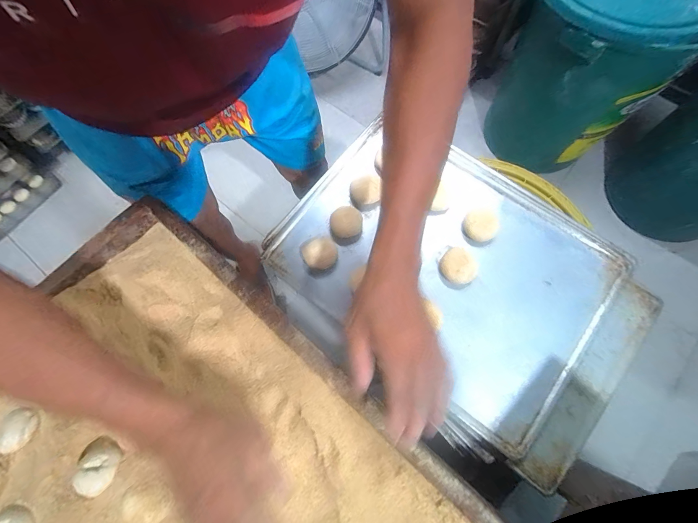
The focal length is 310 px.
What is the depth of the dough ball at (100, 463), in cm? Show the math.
Edge pixels: (109, 437), (83, 497)
Physical size ~ 7.5 cm
Size in the image = sqrt((109 - 83)**2 + (497 - 437)**2) = 65 px
Depth = focal length * physical size / size in the image = 310 * 7.5 / 65 = 35.8 cm
